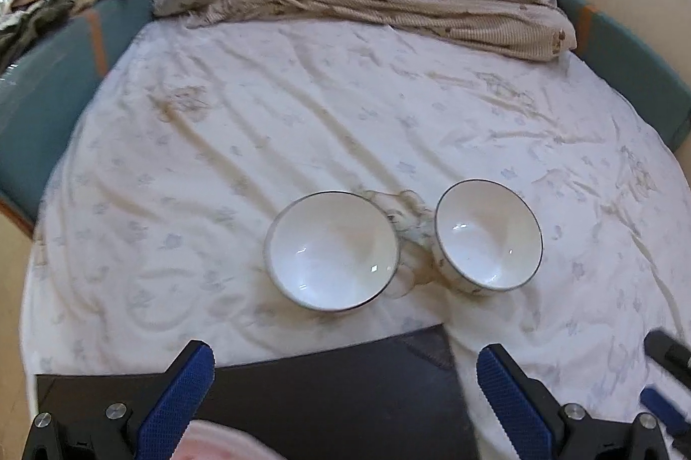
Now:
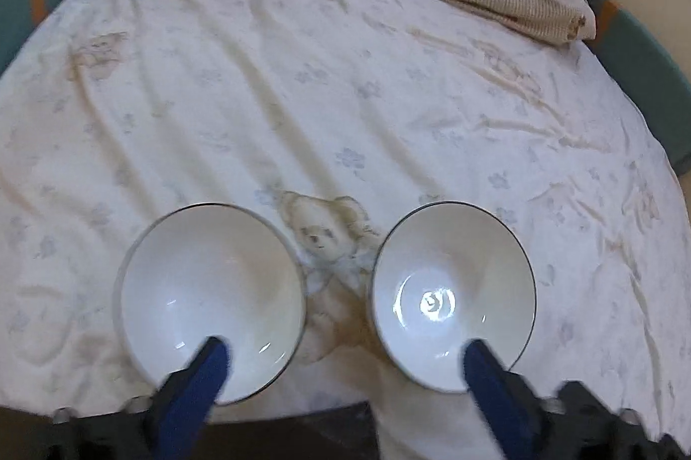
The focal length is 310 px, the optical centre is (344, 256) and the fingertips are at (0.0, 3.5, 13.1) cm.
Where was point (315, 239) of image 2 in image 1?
[391, 217]
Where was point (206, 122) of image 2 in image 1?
[300, 150]
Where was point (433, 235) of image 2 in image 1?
[466, 205]
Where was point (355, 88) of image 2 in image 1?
[399, 121]
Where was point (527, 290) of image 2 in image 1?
[535, 235]
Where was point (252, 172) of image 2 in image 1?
[341, 181]
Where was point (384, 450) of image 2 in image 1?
[457, 356]
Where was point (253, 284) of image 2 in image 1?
[354, 248]
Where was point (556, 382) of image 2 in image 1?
[574, 305]
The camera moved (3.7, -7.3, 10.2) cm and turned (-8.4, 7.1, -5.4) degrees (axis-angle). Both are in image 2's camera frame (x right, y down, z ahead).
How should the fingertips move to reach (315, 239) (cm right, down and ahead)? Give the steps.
Match in image 1: (391, 217)
Lens distortion: small
Without the rotation = (391, 217) rotated by (8.4, -7.1, 5.4) degrees = (359, 173)
Shift in y = 173 − 239 = -66 px
Pixels from centre = 173 − 256 = -83 px
Depth = (focal length × move down − pixels from centre × move ahead) / shift = (310 × (-7.3) − (-83) × 10.2) / (-66) = (-2263 − (-846.6)) / (-66) = -1416.4 / (-66) = 21.5 cm
Right of the camera = (x − centre x) × depth / focal length = (315 − 344) × 21.5 / 310 = -2.0 cm
Down from the camera = (y − centre y) × depth / focal length = (239 − 256) × 21.5 / 310 = -1.2 cm
Offset = (right, down, depth) − fingertips = (-2.0, -1.2, 21.5) − (0.0, 3.5, 13.1) = (-2.0, -4.7, 8.4) cm
Between the fingers? no
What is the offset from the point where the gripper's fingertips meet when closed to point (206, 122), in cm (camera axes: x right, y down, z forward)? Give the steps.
Match in image 1: (300, 150)
Lens distortion: too large to triangulate
Depth by eye ≈ 23.2 cm
Right of the camera ≈ -12.0 cm
Down from the camera ≈ -11.7 cm
Offset = (right, down, depth) − fingertips = (-12.0, -11.7, 23.2) − (0.0, 3.5, 13.1) = (-12.0, -15.2, 10.1) cm
Between the fingers? no
